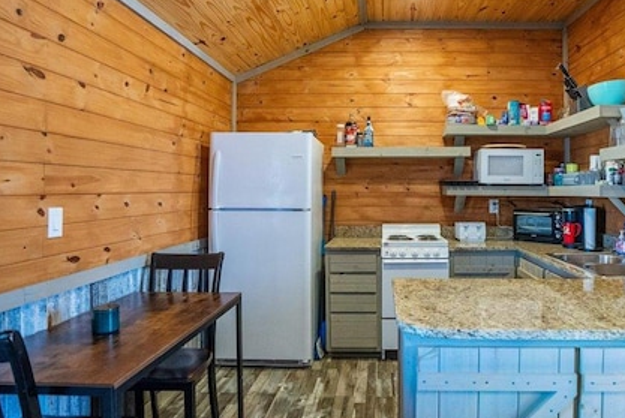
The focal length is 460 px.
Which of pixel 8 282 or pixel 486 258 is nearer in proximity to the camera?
pixel 8 282

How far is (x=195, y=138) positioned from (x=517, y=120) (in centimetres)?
250

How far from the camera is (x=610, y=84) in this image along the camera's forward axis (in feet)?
8.32

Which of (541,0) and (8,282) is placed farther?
(541,0)

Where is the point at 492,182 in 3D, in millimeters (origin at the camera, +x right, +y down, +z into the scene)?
(1431, -214, 3454)

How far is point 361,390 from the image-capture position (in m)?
2.98

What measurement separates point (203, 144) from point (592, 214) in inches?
113

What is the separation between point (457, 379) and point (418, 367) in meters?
0.12

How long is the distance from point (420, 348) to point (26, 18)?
185cm

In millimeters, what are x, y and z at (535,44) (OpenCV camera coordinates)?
(1946, -1436, 3688)

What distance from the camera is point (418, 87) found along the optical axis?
3859 mm

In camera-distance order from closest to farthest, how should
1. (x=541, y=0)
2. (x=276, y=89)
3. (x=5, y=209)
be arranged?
(x=5, y=209) < (x=541, y=0) < (x=276, y=89)

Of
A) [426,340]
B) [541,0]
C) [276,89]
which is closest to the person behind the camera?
[426,340]

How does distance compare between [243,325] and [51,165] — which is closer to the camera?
[51,165]

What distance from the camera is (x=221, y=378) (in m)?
3.29

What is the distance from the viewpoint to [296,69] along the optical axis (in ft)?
13.1

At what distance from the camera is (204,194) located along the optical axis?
11.8 feet

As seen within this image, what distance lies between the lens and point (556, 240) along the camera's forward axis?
3366 millimetres

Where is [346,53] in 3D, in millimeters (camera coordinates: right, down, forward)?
(314, -1373, 3935)

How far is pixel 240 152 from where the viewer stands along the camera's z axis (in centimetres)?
328

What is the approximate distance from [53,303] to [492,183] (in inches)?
115

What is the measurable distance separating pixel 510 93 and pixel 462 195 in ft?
3.35

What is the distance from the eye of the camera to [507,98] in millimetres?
3759
